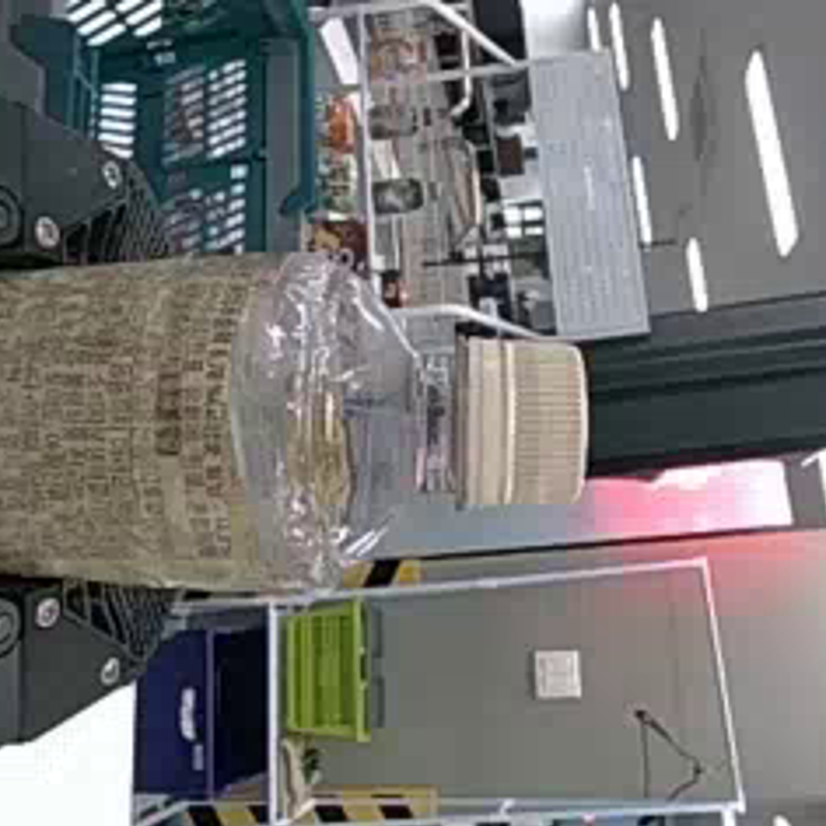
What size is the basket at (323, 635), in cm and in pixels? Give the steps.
Actual span ≈ 31.3 cm
Edges: (327, 607), (327, 736)
Span in pixels = 736 − 607 = 129 px
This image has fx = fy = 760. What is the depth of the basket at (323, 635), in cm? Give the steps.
Distance = focal length × actual span / span in pixels = 760 × 31.3 / 129 = 184.4 cm
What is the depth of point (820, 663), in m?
2.038
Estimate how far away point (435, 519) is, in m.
2.284
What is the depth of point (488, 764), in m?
2.087
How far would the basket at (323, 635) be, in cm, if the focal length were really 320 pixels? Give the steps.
Distance = focal length × actual span / span in pixels = 320 × 31.3 / 129 = 77.6 cm
